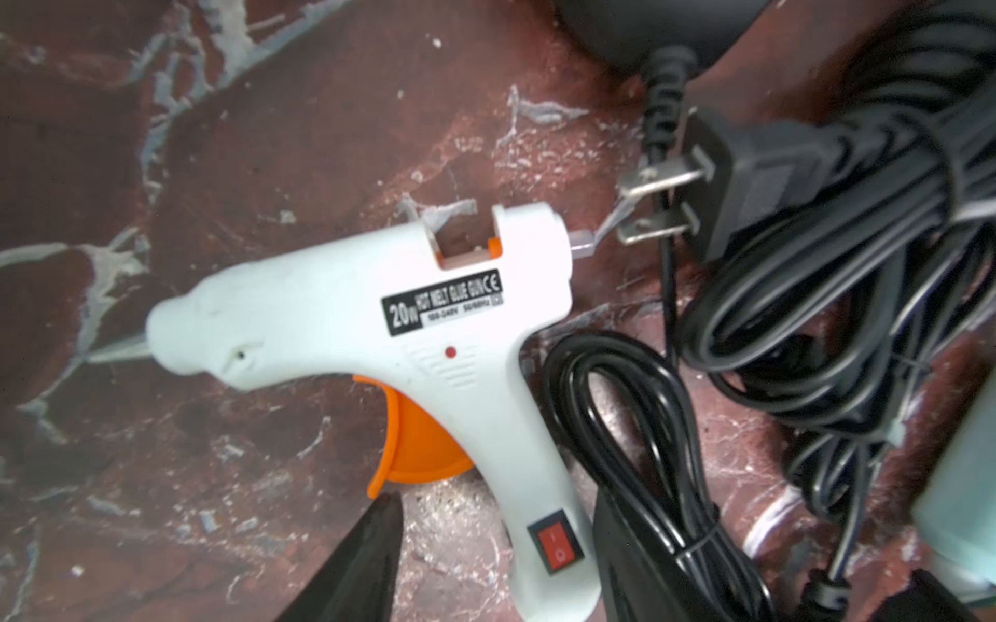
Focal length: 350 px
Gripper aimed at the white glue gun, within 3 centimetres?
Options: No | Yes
No
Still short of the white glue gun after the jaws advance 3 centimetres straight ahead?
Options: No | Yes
No
